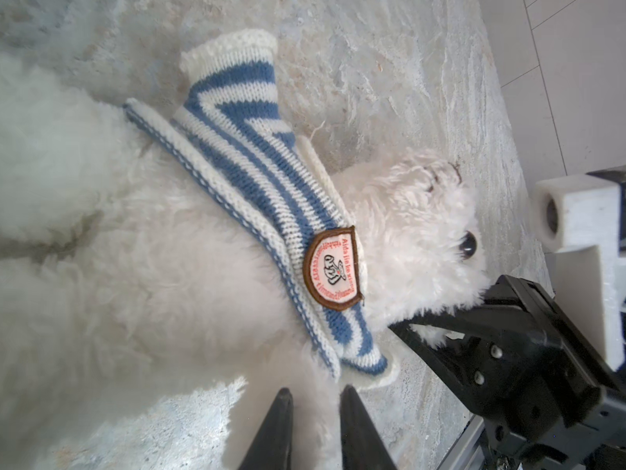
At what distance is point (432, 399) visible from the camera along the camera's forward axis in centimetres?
27.4

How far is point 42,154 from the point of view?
0.095m

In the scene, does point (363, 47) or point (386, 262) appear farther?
point (363, 47)

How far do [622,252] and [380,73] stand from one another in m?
0.270

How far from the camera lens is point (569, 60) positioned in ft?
1.541

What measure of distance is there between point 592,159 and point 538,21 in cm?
25.2

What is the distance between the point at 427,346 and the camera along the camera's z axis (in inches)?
6.69

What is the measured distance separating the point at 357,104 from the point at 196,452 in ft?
0.996

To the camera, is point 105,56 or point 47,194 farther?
point 105,56

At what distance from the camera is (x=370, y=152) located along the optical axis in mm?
280

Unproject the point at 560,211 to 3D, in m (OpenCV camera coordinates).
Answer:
(0.115, -0.010, 0.121)

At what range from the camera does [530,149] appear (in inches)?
20.91

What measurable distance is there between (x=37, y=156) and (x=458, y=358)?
9.23 inches

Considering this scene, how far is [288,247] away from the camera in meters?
0.115

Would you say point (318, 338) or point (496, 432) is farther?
point (496, 432)

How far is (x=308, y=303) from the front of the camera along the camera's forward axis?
0.389 feet

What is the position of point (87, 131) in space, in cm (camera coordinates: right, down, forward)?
(-8.8, -3.8, 10.6)

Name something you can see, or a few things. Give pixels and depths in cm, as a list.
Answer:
- striped shirt [262,183]: 11.7 cm
